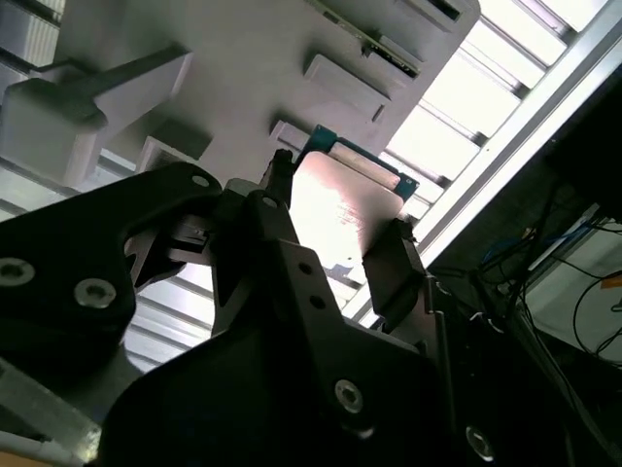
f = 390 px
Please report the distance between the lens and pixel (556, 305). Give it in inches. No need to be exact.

51 inches

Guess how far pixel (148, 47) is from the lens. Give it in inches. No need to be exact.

10 inches

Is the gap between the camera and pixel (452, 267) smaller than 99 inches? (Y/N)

Y

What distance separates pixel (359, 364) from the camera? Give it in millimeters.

69 millimeters

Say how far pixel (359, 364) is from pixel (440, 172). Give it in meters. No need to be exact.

0.25 meters

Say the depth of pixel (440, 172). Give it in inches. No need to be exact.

11 inches

